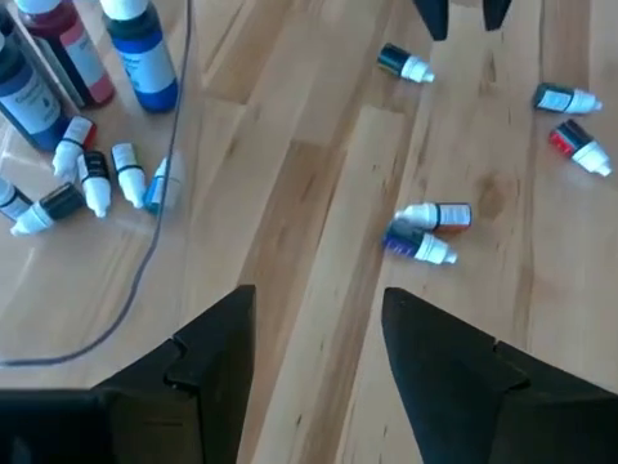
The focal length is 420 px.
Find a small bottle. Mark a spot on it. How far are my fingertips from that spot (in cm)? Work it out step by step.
Where the fingertips would meet: at (327, 308), depth ≈ 11.0 cm
Small bottle: at (571, 139), depth ≈ 31.1 cm
Forward = object depth − fingertip depth = 31.1 − 11.0 = 20.1 cm
Right of the fingertips ≈ 20.2 cm
Down from the fingertips ≈ -9.1 cm
Straight-line distance = √(forward² + right² + down²) = √(20.1² + 20.2² + (-9.1)²) = 29.9 cm
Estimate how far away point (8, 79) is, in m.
0.254
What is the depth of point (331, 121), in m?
0.335
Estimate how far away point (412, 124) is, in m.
0.334
